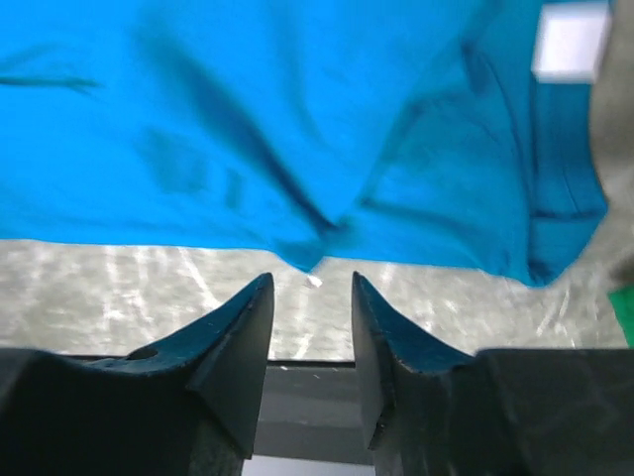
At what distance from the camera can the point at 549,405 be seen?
0.101 ft

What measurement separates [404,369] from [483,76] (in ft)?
0.529

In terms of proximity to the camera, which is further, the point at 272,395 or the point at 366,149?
the point at 272,395

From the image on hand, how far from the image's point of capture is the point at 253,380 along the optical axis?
0.112m

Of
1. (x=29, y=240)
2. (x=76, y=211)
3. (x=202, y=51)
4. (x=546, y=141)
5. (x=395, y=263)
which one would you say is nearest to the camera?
(x=546, y=141)

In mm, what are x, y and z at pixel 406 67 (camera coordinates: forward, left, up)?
(184, -39, 80)

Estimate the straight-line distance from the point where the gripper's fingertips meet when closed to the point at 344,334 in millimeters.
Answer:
143

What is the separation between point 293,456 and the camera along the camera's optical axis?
0.362 meters

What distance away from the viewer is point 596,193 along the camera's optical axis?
0.630 feet

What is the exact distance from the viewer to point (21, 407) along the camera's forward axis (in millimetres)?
33

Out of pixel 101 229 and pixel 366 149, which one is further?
pixel 101 229

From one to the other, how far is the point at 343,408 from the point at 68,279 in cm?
25.6

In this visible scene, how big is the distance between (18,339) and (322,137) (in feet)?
1.305

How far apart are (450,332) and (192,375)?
8.80 inches

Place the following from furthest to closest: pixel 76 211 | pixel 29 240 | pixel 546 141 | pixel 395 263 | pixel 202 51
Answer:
pixel 29 240 → pixel 76 211 → pixel 395 263 → pixel 202 51 → pixel 546 141

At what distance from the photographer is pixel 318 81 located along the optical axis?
7.84 inches

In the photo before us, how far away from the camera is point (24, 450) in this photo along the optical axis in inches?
1.32

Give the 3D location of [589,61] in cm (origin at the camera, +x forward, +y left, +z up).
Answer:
(16.4, -11.3, 7.4)

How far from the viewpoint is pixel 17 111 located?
0.835ft

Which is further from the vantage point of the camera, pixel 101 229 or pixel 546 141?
pixel 101 229

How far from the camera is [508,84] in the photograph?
178 mm

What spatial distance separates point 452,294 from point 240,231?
0.462 ft

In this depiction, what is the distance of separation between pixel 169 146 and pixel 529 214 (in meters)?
0.204

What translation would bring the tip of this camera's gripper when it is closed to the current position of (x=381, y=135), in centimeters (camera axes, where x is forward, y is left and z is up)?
(5.0, -3.4, 7.0)

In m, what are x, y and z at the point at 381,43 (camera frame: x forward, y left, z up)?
(0.183, -0.027, 0.091)

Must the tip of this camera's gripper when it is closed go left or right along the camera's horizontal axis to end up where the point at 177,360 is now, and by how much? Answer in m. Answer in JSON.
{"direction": "left", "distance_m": 0.022}

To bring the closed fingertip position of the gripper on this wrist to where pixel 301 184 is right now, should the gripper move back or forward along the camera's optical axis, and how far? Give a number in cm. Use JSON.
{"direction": "forward", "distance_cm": 7.3}
